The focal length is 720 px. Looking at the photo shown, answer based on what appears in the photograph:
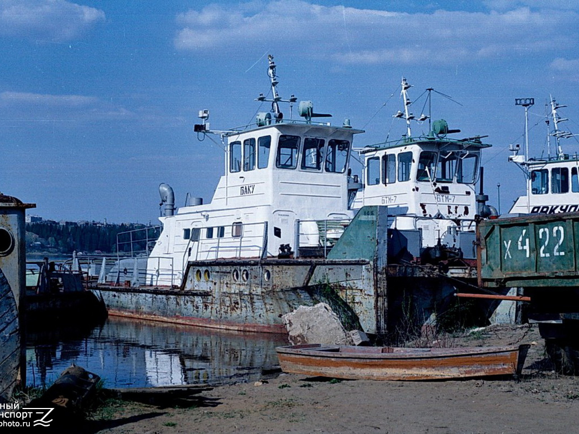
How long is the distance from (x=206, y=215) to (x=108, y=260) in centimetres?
1317

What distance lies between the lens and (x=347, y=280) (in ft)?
49.2

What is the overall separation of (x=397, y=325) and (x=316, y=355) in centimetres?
494

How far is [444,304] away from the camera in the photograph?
15.3 meters

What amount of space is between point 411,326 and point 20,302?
9.73 metres

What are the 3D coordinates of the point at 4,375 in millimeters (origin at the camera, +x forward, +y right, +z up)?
(6488, -2549, -1421)

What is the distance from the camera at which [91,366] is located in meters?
14.0

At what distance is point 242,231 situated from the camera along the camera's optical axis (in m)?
18.9

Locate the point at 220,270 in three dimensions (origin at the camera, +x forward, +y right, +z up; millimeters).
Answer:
(18272, -1748, -1357)

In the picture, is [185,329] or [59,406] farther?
[185,329]

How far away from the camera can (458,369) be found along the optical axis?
374 inches

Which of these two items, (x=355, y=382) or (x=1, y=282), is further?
(x=355, y=382)

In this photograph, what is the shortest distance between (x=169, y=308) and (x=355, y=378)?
11321mm

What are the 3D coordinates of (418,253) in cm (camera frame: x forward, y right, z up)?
(1539, 275, -78)

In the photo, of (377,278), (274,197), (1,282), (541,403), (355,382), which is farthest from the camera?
(274,197)

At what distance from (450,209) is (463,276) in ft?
16.2

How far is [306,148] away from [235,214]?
258 centimetres

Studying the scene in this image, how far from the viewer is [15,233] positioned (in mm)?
6985

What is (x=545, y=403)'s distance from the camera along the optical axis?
801cm

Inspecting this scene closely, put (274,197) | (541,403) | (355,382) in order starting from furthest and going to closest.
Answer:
(274,197) → (355,382) → (541,403)

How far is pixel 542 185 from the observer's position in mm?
25067

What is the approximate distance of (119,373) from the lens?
42.9 feet
